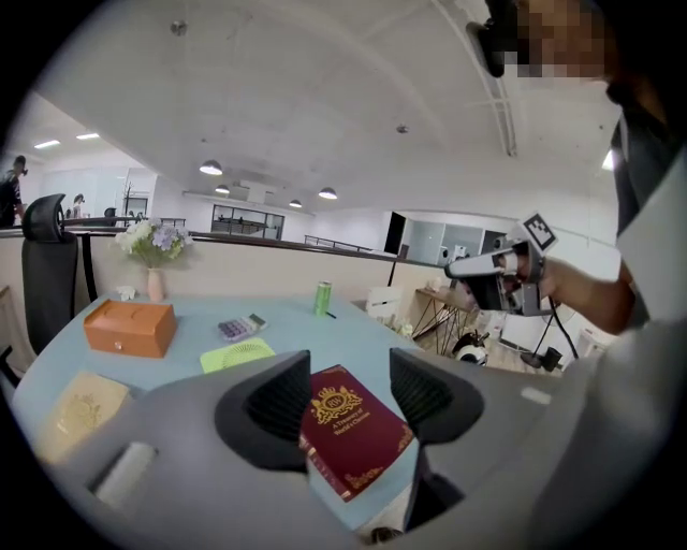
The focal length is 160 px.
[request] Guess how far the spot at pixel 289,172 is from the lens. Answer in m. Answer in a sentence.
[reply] From the viewpoint of this photo, the spot at pixel 289,172 is 5.0 m away.
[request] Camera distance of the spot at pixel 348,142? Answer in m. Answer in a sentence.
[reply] The distance between the camera and the spot at pixel 348,142 comes out to 3.3 m.
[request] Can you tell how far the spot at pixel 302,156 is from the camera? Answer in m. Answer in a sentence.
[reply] The distance between the camera and the spot at pixel 302,156 comes out to 4.0 m.
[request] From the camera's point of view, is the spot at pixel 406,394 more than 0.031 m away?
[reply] yes
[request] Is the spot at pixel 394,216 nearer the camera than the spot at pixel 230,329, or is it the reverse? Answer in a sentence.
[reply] When the spot at pixel 394,216 and the spot at pixel 230,329 are compared by distance to the camera, the closer is the spot at pixel 230,329.
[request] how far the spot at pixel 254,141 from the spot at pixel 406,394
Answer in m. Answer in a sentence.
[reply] The distance of the spot at pixel 254,141 from the spot at pixel 406,394 is about 5.3 m.
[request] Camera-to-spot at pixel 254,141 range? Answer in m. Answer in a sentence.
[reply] The camera is separated from the spot at pixel 254,141 by 3.2 m.
